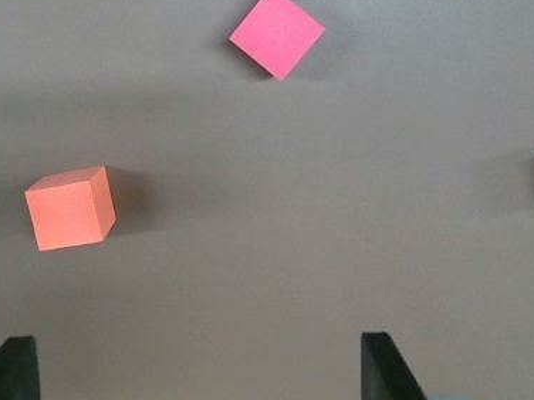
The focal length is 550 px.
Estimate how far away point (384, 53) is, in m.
0.53
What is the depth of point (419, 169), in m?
0.56
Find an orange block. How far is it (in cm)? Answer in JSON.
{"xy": [71, 209], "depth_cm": 50.3}
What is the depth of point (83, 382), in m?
0.60
